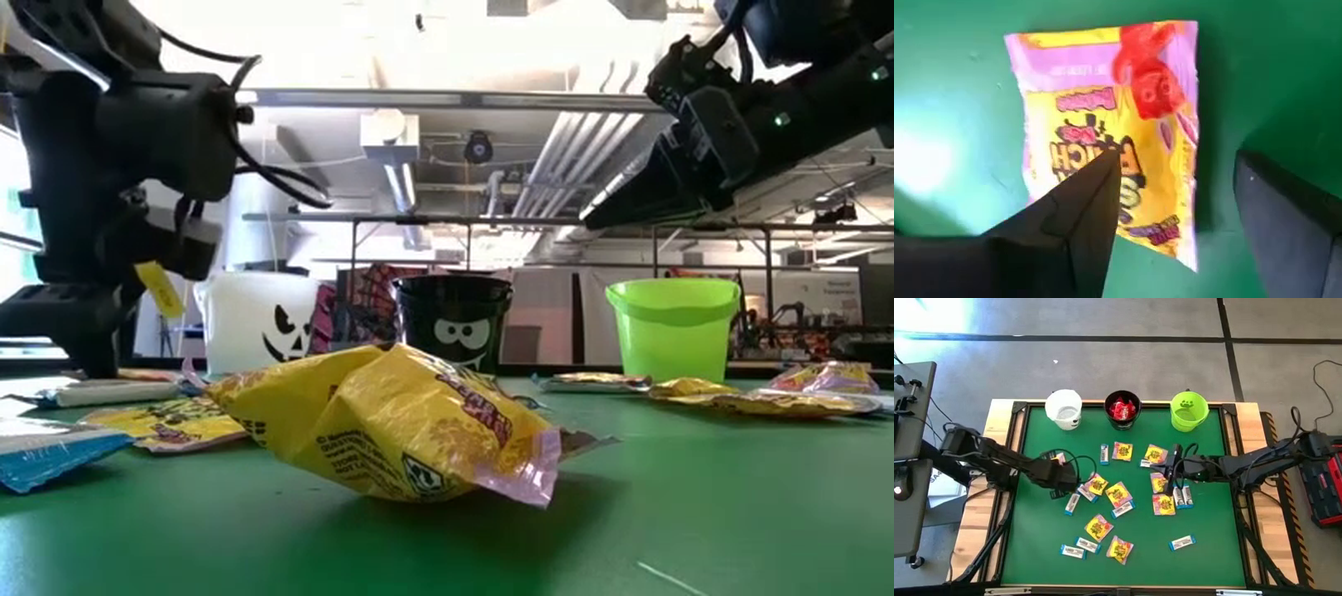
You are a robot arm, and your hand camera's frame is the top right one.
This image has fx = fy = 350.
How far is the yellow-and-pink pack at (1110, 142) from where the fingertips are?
Approximately 0.9 in.
